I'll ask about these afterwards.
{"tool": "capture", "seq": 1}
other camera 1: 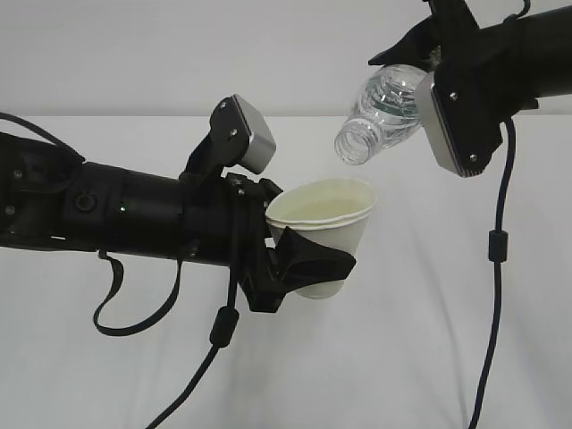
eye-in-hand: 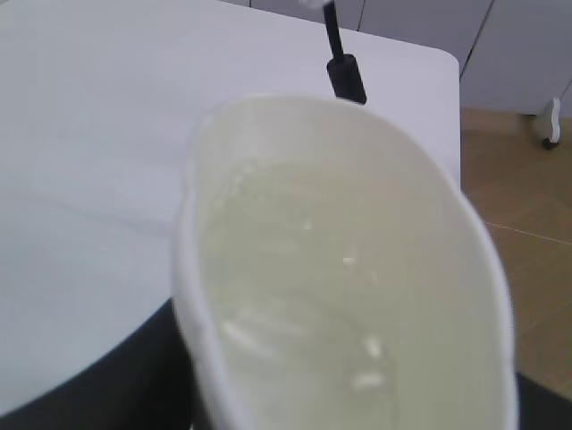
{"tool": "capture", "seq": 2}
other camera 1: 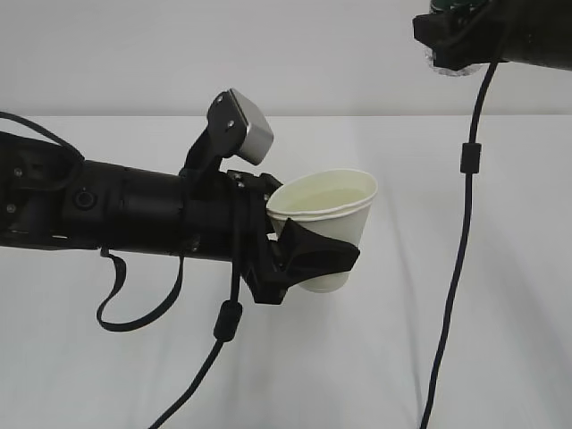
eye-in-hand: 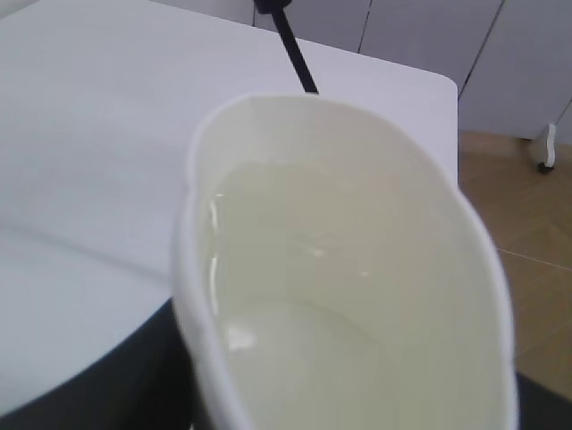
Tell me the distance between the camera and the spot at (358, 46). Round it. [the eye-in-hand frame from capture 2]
173 cm
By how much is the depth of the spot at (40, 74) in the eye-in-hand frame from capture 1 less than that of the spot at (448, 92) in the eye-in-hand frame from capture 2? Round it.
12 cm
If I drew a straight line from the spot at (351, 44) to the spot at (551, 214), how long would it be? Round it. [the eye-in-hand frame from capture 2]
101 cm
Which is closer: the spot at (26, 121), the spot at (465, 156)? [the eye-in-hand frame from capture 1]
the spot at (26, 121)
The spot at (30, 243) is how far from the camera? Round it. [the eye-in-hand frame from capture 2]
34 cm
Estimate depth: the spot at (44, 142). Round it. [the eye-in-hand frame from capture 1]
41 cm
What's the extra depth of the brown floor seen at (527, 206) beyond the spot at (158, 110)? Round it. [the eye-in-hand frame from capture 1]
109 cm
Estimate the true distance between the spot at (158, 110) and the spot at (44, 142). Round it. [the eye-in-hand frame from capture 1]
11 cm
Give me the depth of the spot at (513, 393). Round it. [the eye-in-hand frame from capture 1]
7 cm
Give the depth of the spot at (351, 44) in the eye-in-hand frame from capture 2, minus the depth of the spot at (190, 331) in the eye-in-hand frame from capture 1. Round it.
164 cm
